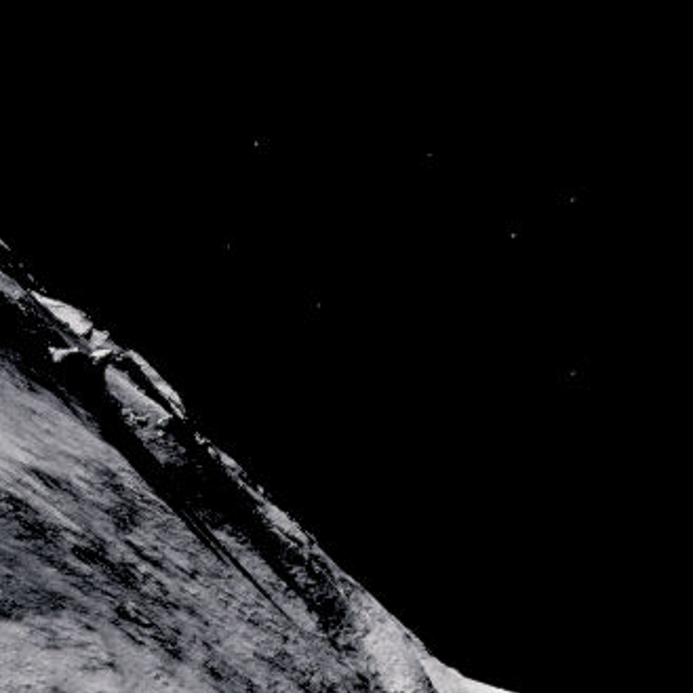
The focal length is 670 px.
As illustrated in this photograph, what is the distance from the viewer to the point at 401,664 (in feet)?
215

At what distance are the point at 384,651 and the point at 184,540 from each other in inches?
1320

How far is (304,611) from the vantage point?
58.2 m

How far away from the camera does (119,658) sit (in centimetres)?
1402

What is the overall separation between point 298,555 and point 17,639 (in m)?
64.0

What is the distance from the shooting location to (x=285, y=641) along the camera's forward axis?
137 ft

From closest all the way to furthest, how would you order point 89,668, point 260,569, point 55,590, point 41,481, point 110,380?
point 89,668 → point 55,590 → point 41,481 → point 260,569 → point 110,380

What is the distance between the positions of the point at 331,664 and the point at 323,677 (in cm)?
661

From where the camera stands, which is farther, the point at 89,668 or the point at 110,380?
the point at 110,380

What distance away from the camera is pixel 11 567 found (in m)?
13.3

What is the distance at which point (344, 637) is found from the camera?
6231 cm

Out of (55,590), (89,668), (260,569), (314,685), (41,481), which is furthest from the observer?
(260,569)

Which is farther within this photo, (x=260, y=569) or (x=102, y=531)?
(x=260, y=569)

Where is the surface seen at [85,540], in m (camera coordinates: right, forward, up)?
(-9.03, 21.64, -6.71)

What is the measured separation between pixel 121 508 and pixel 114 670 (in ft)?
77.1

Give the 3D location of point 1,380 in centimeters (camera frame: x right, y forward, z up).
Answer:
(-2111, 3917, -215)

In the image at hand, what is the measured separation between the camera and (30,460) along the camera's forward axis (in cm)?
2661

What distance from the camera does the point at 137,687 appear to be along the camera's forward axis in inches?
527

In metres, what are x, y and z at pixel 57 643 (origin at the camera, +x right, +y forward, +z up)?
(-5.68, 11.97, -5.85)

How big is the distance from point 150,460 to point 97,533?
33.1 metres

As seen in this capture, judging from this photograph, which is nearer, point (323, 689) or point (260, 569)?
point (323, 689)

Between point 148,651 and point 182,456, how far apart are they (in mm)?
49690

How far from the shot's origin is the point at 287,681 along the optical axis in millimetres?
33968
